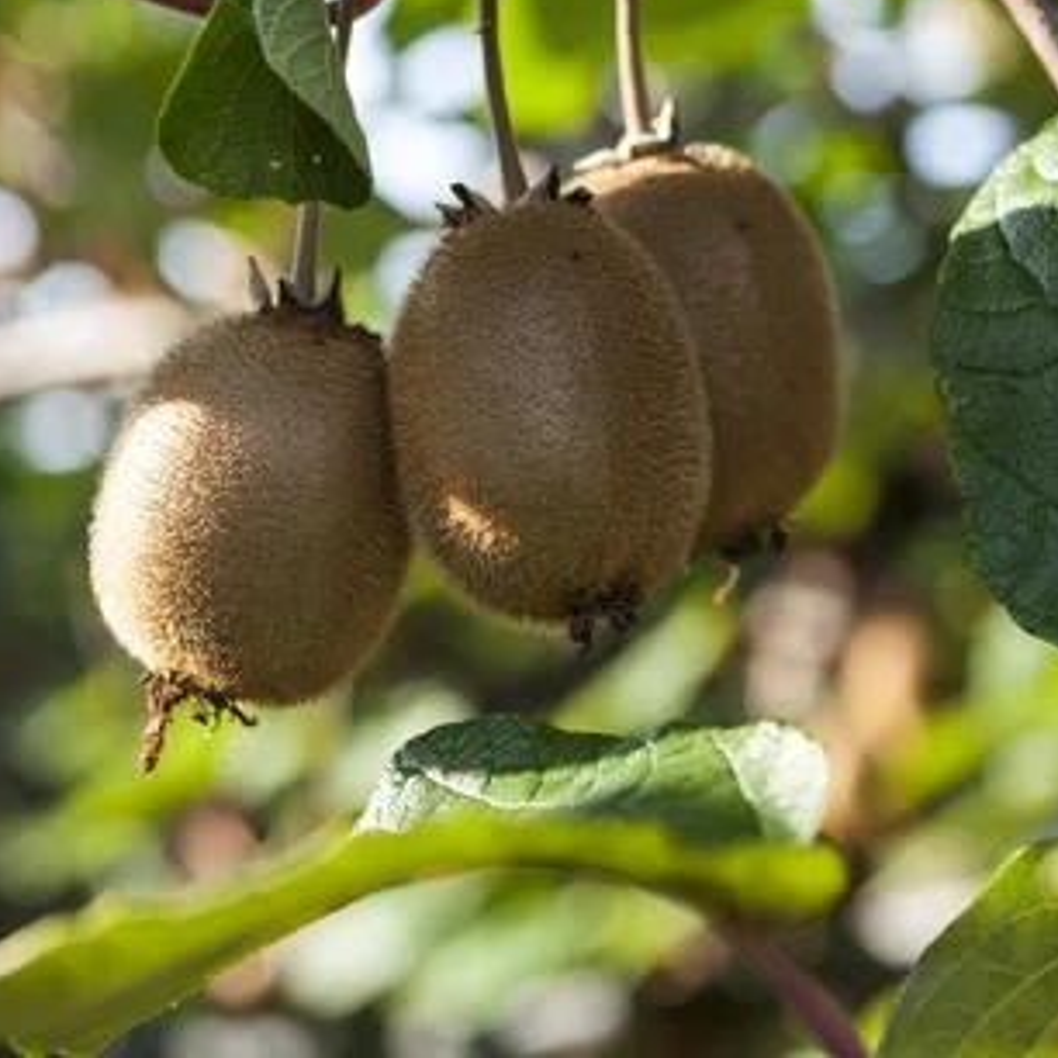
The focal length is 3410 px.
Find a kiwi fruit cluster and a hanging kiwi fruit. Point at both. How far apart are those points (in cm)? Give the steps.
Kiwi fruit cluster: pixel (478, 430), depth ≈ 50.0 cm
Hanging kiwi fruit: pixel (254, 513), depth ≈ 50.8 cm
Offset across the image ≈ 3.6 cm
Depth offset = 50.8 − 50.0 = 0.8 cm
Straight-line distance = √(offset across the image² + depth offset²) = √(3.6² + 0.8²) = 3.7 cm
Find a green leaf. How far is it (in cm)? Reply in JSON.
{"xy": [610, 779], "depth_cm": 45.5}
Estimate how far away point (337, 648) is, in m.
0.52
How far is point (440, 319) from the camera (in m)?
0.51
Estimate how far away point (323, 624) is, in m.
0.51
